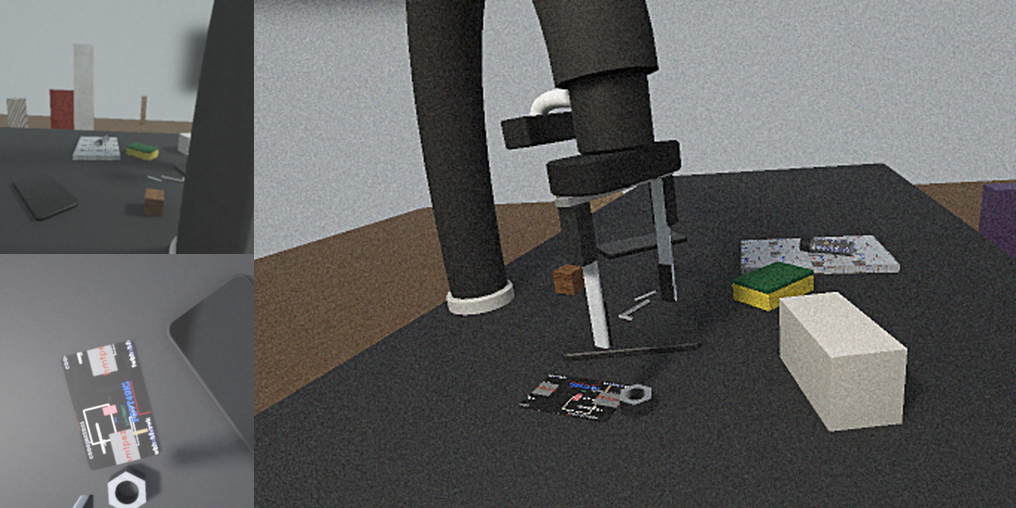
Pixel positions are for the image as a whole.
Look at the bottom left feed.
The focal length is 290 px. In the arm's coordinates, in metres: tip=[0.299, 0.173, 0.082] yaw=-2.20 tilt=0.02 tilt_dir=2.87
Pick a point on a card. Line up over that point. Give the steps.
Card: at (111, 405)
Where the gripper would land: (172, 467)
Offset right in the image ≈ -0.044 m
Offset up in the image ≈ 0.046 m
Image right, in the arm's axes = (cos(yaw), sin(yaw)) = (cos(-2.20), sin(-2.20)) = (-0.589, -0.808)
Image up, in the arm's axes = (-sin(yaw), cos(yaw)) = (0.808, -0.589)
Move = offset right × image right + offset up × image up = -0.044 × (-0.589, -0.808) + 0.046 × (0.808, -0.589) = (0.063, 0.008) m
Target = tip + move = (0.299, 0.173) + (0.063, 0.008) = (0.362, 0.181) m
Distance to move = √(0.063² + 0.008²) = 0.064 m
Already lined up (within 0.02 m)? 0.064 ≥ 0.02, so no
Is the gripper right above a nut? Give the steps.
Nut: at (123, 499)
Where the gripper would land: (172, 467)
Offset right in the image ≈ -0.035 m
Offset up in the image ≈ -0.020 m
Image right, in the arm's axes = (cos(yaw), sin(yaw)) = (cos(-2.20), sin(-2.20)) = (-0.589, -0.808)
Image up, in the arm's axes = (-sin(yaw), cos(yaw)) = (0.808, -0.589)
Move = offset right × image right + offset up × image up = -0.035 × (-0.589, -0.808) + (-0.020) × (0.808, -0.589) = (0.004, 0.040) m
Target = tip + move = (0.299, 0.173) + (0.004, 0.040) = (0.303, 0.213) m
Distance to move = √(0.004² + 0.040²) = 0.040 m
Lined up (within 0.02 m)? 0.040 ≥ 0.02, so no
